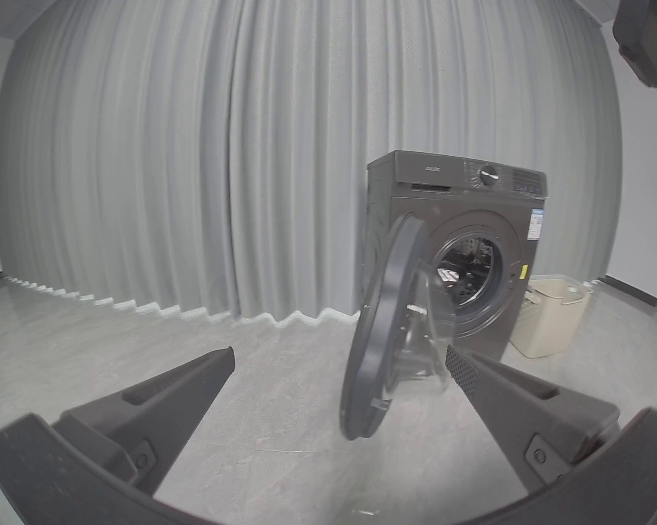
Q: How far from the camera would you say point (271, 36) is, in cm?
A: roughly 73.6 cm
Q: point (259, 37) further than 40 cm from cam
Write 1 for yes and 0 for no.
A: 1
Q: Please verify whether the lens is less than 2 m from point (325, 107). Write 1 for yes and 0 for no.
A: 1
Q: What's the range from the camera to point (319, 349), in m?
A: roughly 1.035 m
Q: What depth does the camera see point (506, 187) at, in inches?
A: roughly 21.4 in
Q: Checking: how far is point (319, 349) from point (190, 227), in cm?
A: roughly 89.5 cm
